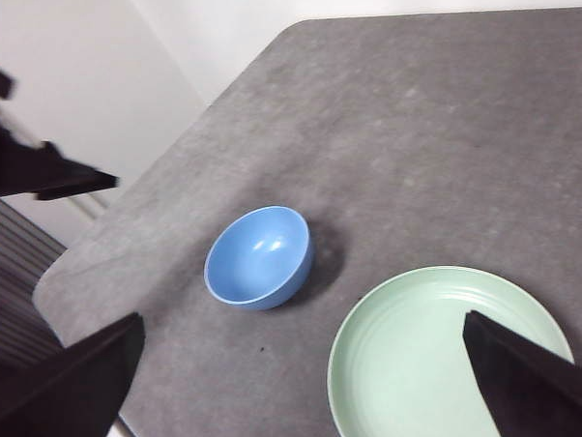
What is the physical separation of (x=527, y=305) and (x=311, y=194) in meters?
0.315

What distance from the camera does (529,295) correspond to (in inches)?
14.48

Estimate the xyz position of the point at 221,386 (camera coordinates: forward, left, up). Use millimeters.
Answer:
(474, 75, -182)

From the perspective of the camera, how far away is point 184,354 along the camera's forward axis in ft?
1.727

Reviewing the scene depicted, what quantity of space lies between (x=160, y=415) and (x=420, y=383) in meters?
0.287

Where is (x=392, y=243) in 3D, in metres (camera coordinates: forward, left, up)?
(0.496, -0.116, -0.028)

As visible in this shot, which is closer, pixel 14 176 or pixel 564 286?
pixel 14 176

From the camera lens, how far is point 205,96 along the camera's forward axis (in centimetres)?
140.2

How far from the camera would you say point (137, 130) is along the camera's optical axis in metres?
1.287

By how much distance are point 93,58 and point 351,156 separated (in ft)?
2.847

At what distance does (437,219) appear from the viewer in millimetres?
488

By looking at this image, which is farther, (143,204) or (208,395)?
(143,204)

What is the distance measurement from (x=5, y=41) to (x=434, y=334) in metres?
1.117

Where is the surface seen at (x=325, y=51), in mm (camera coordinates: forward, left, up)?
(849, -67, 324)

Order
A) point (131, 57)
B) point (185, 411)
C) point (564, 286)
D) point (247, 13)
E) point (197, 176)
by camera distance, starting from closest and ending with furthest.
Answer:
point (564, 286) → point (185, 411) → point (197, 176) → point (247, 13) → point (131, 57)

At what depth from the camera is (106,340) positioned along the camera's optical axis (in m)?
0.105

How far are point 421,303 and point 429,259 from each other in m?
0.057

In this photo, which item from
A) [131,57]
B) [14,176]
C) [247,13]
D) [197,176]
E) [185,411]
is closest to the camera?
[14,176]

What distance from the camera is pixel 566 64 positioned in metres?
0.552

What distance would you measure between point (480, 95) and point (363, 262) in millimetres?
291

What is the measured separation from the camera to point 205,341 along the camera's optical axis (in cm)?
52.4

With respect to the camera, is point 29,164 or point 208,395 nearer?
point 29,164

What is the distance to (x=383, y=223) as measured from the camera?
51.9cm
